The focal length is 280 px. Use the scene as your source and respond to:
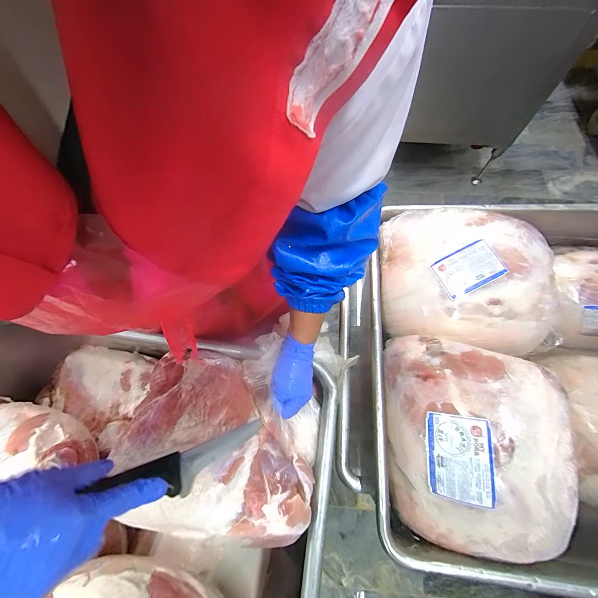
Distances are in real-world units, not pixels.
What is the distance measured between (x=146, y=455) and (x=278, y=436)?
0.163 meters

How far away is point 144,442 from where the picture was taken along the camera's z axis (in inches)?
13.63

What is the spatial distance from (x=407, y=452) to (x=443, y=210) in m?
0.452

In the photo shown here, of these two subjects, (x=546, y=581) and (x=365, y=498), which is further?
(x=365, y=498)

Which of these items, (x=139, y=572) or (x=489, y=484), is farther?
(x=139, y=572)

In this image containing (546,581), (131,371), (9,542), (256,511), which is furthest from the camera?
(131,371)

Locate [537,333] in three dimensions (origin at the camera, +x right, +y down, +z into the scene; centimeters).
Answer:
(42.7, 6.1, 49.9)

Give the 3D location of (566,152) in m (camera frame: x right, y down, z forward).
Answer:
(1.499, -0.820, 1.563)

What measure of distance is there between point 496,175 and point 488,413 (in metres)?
1.846

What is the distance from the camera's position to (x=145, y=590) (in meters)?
0.383

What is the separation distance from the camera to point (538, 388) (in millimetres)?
382

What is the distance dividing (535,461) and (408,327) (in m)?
0.257

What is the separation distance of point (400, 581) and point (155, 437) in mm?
1009

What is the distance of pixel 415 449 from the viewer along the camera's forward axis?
406 millimetres

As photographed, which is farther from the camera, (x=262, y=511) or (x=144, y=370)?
(x=144, y=370)

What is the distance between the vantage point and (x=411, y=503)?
42.1 cm

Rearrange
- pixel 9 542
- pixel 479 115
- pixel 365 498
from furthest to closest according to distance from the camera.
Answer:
pixel 479 115
pixel 365 498
pixel 9 542

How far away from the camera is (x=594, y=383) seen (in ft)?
1.777

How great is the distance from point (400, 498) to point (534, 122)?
220.6 centimetres

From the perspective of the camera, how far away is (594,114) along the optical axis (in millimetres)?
1596

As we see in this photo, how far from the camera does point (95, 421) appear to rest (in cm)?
58.8

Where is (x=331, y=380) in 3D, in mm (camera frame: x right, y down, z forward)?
(51, 128, 440)

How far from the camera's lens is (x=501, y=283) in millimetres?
491
